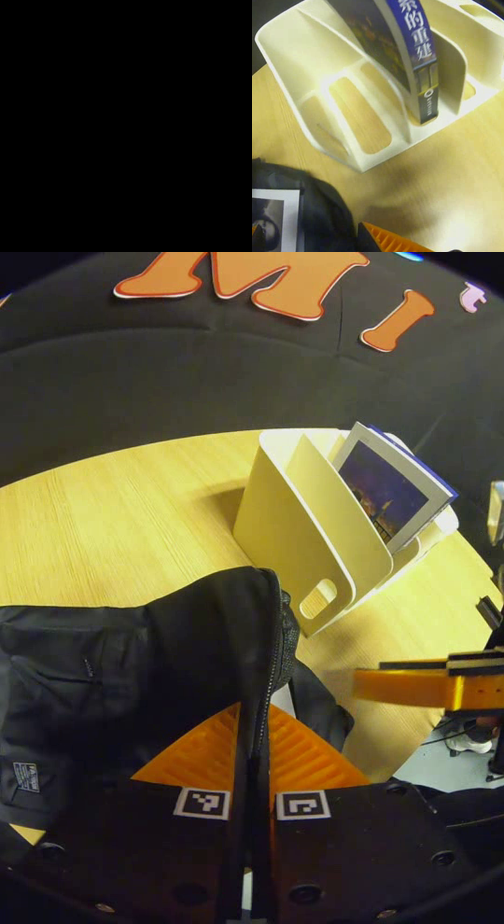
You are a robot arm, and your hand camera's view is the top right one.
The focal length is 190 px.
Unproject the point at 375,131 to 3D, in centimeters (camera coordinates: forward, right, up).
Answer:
(27.4, -0.4, -0.9)

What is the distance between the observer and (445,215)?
0.193m

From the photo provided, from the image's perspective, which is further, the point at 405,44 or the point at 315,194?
the point at 315,194

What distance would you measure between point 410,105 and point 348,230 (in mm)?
199

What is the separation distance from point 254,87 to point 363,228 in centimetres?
54.4

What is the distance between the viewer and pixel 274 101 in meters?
0.391

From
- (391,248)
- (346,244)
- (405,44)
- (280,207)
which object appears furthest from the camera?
(280,207)

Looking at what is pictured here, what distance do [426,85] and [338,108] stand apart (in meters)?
0.180

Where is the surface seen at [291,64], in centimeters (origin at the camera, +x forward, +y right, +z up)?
(26.4, -13.1, 12.2)

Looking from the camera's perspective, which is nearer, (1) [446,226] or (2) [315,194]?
(1) [446,226]

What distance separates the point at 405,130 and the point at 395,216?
0.130m

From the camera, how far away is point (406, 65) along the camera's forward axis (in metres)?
0.158

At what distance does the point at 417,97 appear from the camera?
0.628 feet

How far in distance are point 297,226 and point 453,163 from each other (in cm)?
23.0

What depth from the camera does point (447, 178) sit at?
216 millimetres

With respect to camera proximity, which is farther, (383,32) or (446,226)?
(446,226)

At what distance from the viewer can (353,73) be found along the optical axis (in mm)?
344

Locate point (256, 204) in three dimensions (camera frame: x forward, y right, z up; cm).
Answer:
(21.7, -18.7, -14.3)

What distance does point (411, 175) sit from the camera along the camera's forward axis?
22.9cm

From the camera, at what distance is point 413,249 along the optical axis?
9.5 centimetres

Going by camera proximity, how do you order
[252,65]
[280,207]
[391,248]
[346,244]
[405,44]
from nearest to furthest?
[391,248]
[405,44]
[346,244]
[280,207]
[252,65]

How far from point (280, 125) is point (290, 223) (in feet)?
0.769

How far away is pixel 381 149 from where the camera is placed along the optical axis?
25.7cm
